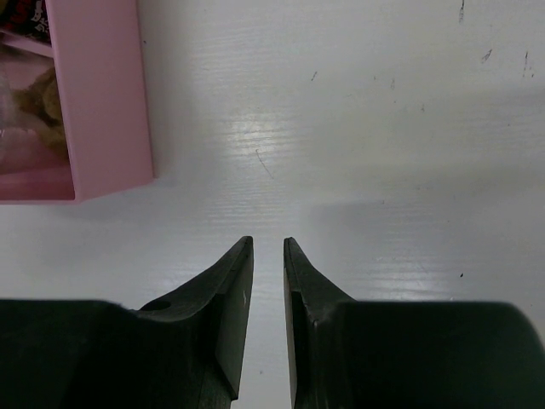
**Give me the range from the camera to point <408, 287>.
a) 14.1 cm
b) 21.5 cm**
b)

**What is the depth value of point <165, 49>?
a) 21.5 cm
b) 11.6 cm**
a)

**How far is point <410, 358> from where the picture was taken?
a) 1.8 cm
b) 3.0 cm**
b)

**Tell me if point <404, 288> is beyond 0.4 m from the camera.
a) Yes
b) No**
b)

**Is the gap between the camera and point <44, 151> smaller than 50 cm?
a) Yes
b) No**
a)

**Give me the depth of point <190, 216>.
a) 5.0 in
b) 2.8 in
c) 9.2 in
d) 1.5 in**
c)

